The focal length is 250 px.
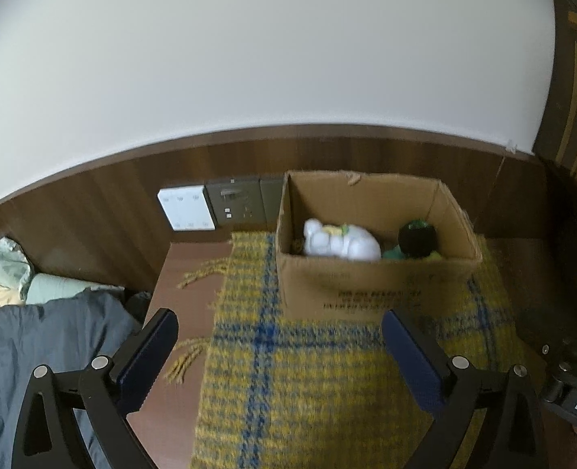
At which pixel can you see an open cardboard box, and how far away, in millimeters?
(371, 285), 273 millimeters

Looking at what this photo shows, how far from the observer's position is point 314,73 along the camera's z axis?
0.972 ft

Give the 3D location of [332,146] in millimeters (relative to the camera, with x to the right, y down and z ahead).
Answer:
(64, -128, 342)

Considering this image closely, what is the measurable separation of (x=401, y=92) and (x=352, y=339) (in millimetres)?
361

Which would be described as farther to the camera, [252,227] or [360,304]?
[252,227]

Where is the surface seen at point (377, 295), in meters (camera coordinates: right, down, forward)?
(0.109, 0.074, 0.286)

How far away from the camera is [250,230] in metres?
0.463

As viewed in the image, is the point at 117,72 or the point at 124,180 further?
the point at 124,180

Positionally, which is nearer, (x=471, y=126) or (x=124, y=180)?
(x=471, y=126)

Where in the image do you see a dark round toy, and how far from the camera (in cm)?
(418, 238), 33.9 cm

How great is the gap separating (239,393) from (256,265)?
8.40 inches

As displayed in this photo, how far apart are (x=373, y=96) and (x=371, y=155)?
0.090 meters

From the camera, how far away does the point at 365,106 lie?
12.50 inches

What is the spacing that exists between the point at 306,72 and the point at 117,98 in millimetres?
328

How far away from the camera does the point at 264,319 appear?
35.9 cm

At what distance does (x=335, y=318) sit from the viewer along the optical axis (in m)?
0.336

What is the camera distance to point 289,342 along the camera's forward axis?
33.3 centimetres

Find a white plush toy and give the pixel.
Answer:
(339, 241)

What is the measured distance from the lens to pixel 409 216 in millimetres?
367

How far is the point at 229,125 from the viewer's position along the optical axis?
36.0 cm
